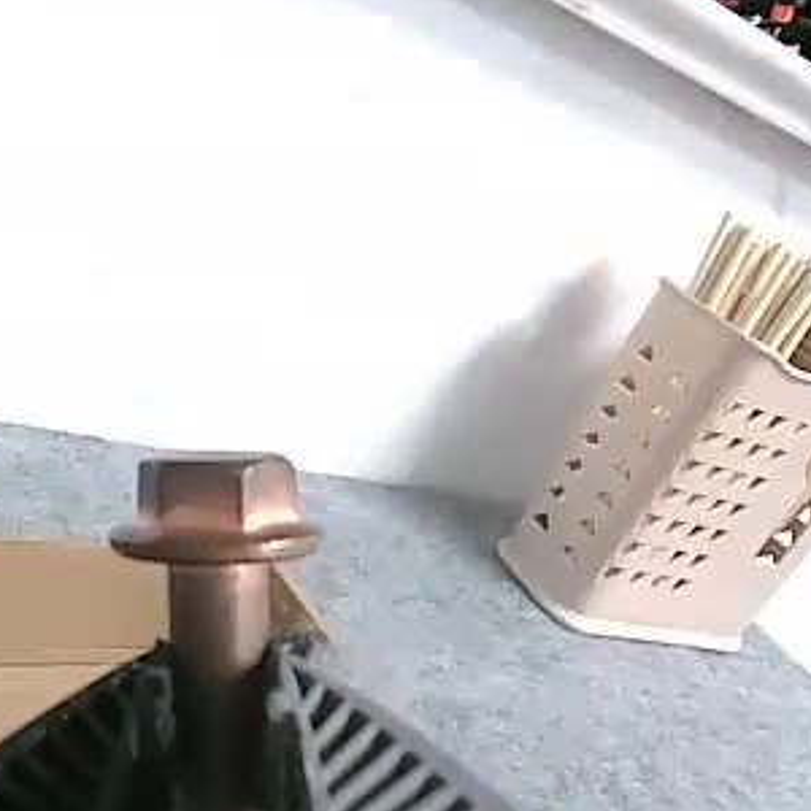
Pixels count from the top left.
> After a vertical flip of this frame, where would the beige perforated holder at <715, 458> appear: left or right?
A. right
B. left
A
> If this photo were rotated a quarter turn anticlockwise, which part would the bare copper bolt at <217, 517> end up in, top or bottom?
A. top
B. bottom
B
